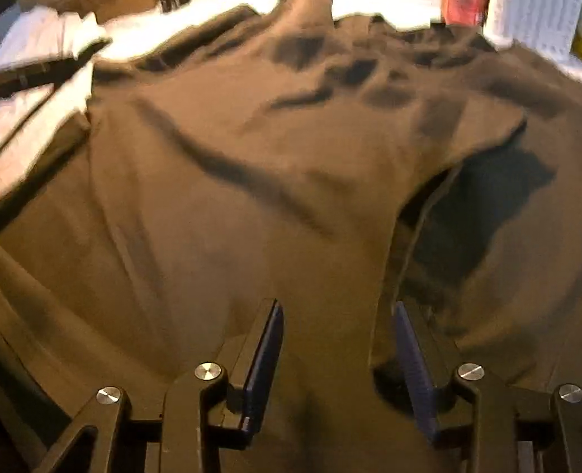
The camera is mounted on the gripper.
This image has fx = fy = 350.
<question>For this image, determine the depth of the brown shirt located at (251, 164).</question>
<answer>around 7.9 inches</answer>
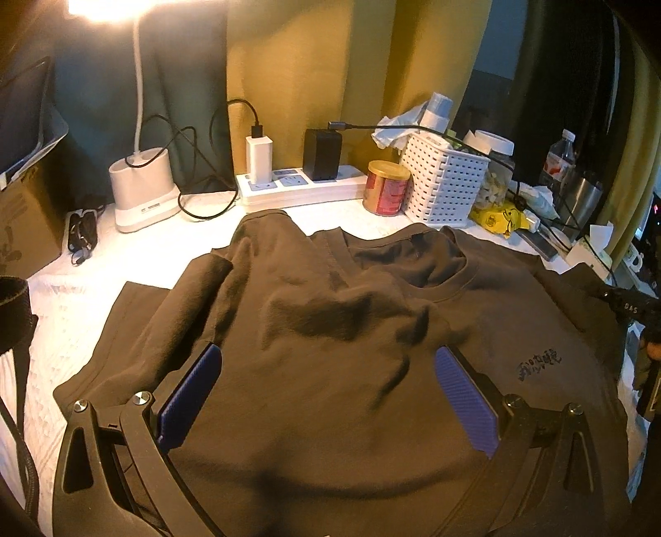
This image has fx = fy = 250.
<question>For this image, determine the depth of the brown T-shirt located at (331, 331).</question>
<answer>around 7.2 inches</answer>
